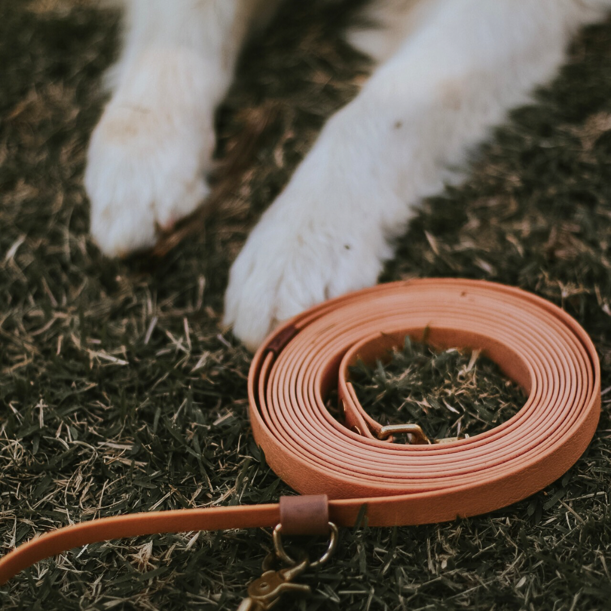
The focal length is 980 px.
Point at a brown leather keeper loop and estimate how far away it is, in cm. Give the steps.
Pixel: (304, 514)
Opposite edges: (280, 514), (328, 514)
Size in the image = 328 - 280 = 48 px
True size ≈ 2.2 cm
Depth = focal length × true size / size in the image = 980 × 2.2 / 48 = 44.9 cm
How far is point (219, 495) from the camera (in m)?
0.489
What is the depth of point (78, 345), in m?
0.574
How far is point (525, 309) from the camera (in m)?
0.549
